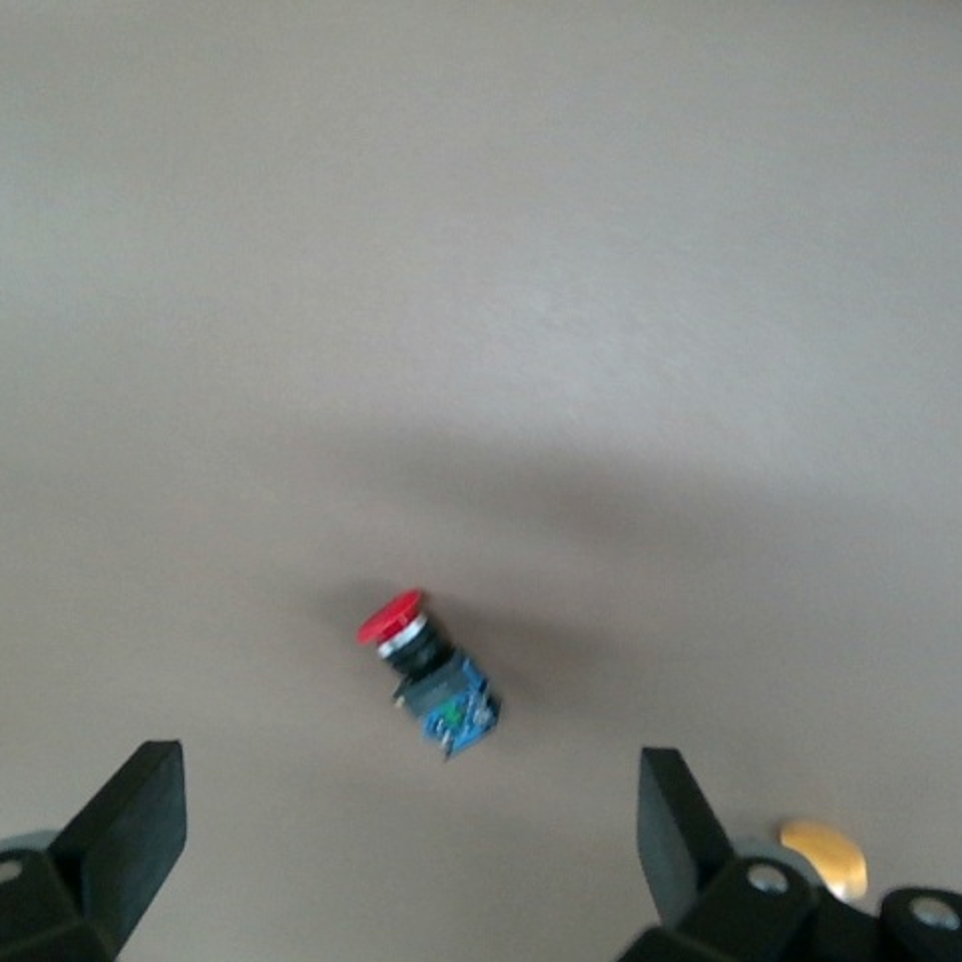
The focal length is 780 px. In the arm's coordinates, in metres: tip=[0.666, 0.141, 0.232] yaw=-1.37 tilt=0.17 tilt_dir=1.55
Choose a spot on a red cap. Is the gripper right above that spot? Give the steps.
Red cap: at (399, 612)
Spot straight below the gripper: (522, 565)
Gap right in the image ≈ -0.058 m
Gap up in the image ≈ -0.020 m
Image right, in the arm's axes = (cos(yaw), sin(yaw)) = (cos(-1.37), sin(-1.37)) = (0.199, -0.980)
Image up, in the arm's axes = (-sin(yaw), cos(yaw)) = (0.980, 0.199)
Move = gap right × image right + gap up × image up = -0.058 × (0.199, -0.980) + (-0.020) × (0.980, 0.199) = (-0.031, 0.053) m
New position = tip + move = (0.666, 0.141) + (-0.031, 0.053) = (0.635, 0.194) m
Length of the move = √((-0.031)² + 0.053²) = 0.061 m
Lined up (within 0.02 m)? 0.061 ≥ 0.02, so no
